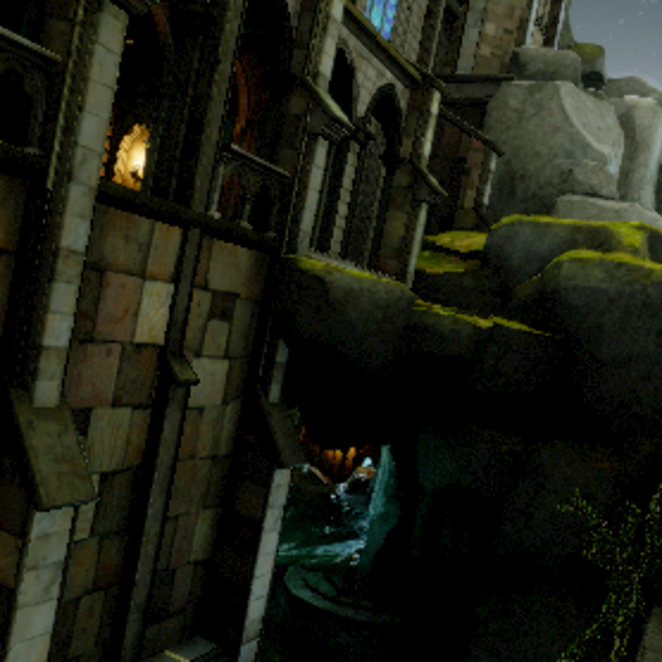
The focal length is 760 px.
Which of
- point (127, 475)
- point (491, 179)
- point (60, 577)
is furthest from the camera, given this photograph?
point (491, 179)

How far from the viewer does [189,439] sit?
1402cm

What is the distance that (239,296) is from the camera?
14.6m

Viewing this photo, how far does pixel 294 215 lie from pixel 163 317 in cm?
382

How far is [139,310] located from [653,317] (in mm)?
11296

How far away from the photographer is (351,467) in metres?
46.2

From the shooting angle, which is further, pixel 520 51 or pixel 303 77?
pixel 520 51

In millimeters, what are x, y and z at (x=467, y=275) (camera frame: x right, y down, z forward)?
(3729, -1523, 21153)

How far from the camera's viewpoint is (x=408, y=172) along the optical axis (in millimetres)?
20603

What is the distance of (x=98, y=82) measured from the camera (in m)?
10.0

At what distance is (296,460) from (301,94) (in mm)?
7306

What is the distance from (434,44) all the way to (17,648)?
78.4ft

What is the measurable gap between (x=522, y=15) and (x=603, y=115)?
16.8ft

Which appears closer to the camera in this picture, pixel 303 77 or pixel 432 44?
pixel 303 77

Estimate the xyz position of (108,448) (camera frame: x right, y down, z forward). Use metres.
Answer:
(-3.61, 1.91, 12.13)

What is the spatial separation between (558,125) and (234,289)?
16994 millimetres

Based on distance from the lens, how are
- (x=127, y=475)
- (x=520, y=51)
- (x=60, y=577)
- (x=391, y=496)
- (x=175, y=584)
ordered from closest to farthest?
(x=60, y=577), (x=127, y=475), (x=175, y=584), (x=391, y=496), (x=520, y=51)

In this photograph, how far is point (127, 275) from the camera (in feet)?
38.8

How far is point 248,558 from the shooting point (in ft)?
49.3

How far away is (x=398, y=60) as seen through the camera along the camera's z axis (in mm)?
19216

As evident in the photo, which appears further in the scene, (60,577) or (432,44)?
(432,44)

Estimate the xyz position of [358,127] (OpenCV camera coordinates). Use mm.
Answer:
(607, -4761, 18001)

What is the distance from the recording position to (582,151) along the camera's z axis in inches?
1050
